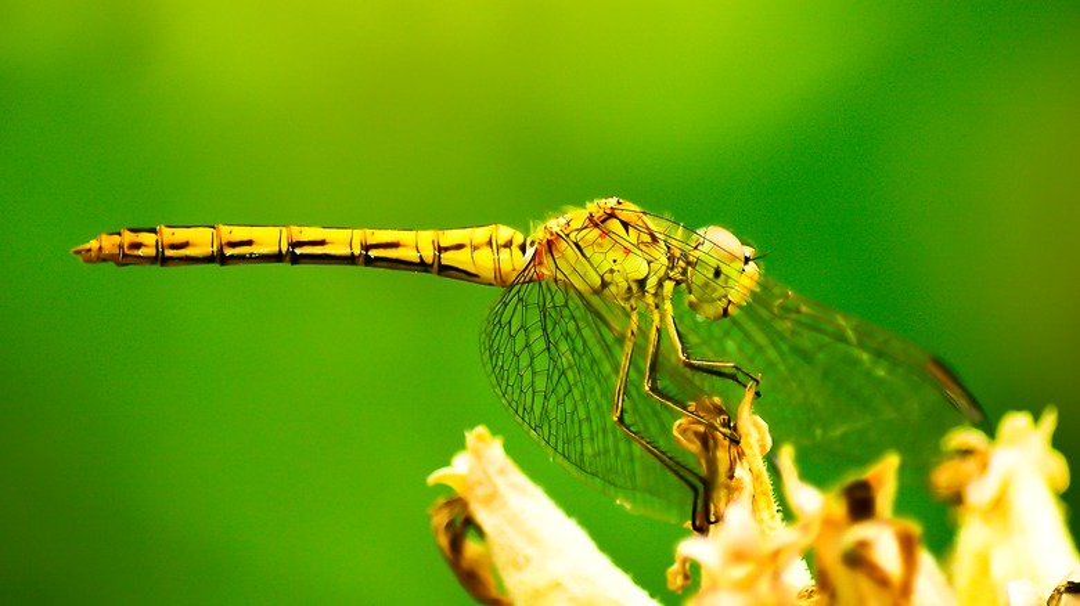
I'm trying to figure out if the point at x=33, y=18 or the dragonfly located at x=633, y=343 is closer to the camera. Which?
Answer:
the dragonfly located at x=633, y=343
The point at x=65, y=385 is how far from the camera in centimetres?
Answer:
11.2 cm
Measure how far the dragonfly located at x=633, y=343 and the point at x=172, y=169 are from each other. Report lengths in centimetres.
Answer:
4.2 cm
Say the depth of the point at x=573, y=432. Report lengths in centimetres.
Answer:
9.1 cm
